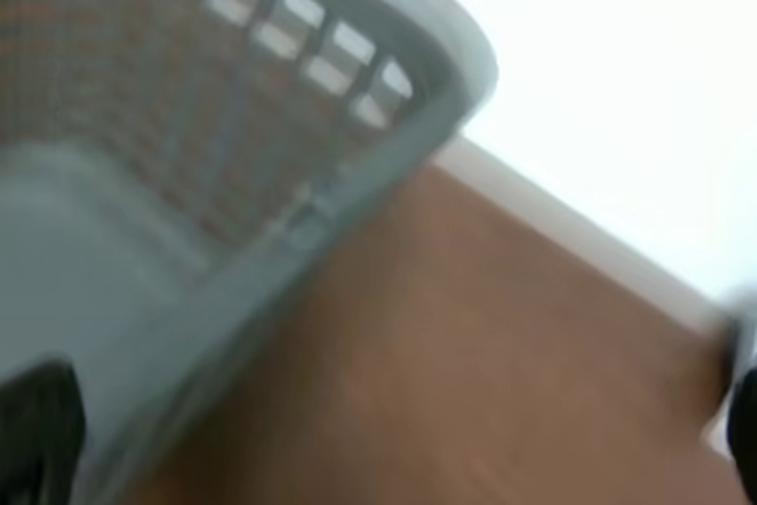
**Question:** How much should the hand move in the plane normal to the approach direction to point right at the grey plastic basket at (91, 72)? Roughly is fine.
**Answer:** left: 8 inches, then down: 3 inches

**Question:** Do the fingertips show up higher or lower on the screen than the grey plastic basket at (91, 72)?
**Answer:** lower

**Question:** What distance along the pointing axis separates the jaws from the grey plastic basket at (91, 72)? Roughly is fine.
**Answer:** about 14 inches

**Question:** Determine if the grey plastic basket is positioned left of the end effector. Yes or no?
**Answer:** yes

